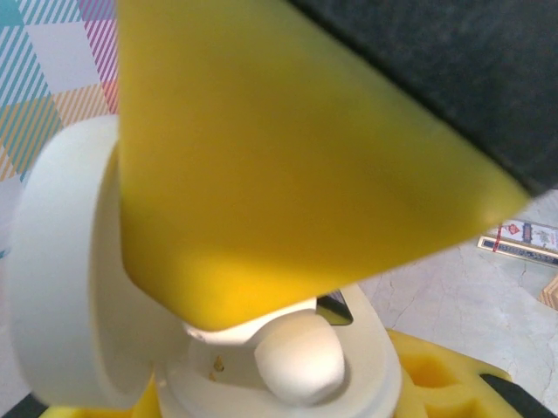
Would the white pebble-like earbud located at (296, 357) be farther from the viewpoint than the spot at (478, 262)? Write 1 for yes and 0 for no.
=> 0
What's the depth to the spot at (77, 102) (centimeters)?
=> Approx. 52.1 centimeters.
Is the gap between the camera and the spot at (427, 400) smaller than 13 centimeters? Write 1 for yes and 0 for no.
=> 1
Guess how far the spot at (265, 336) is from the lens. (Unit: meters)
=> Approx. 0.059 meters.
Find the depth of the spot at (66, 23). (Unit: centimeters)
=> Approx. 48.8 centimeters.
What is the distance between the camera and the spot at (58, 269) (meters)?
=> Approx. 0.038 meters.
